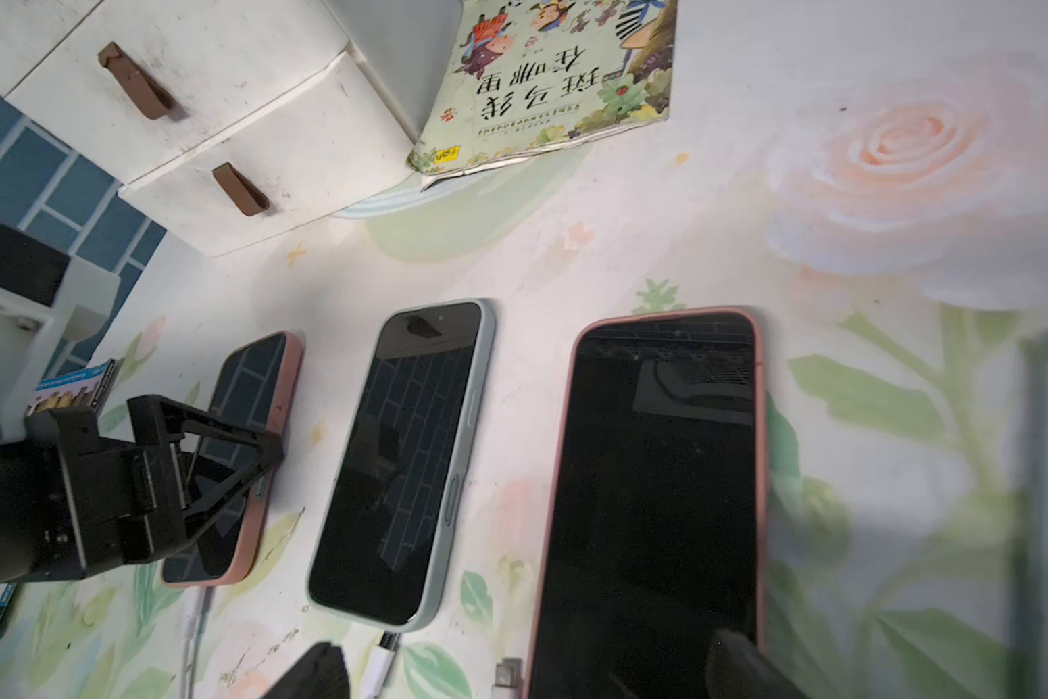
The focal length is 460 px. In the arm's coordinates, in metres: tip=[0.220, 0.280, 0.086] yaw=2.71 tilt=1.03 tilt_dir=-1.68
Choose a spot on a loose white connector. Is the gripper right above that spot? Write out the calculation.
Loose white connector: at (507, 685)
Spot straight below the gripper: (614, 658)
Gap right in the picture ≈ -0.042 m
Gap up in the picture ≈ -0.008 m
Picture right, in the arm's axes = (cos(yaw), sin(yaw)) = (cos(2.71), sin(2.71)) = (-0.908, 0.418)
Picture up, in the arm's axes = (-sin(yaw), cos(yaw)) = (-0.418, -0.908)
Move = gap right × picture right + gap up × picture up = -0.042 × (-0.908, 0.418) + (-0.008) × (-0.418, -0.908) = (0.041, -0.010) m
Target = tip + move = (0.220, 0.280) + (0.041, -0.010) = (0.261, 0.270) m
Length of the move = √(0.041² + (-0.010)²) = 0.042 m
Lined up (within 0.02 m)? 0.042 ≥ 0.02, so no
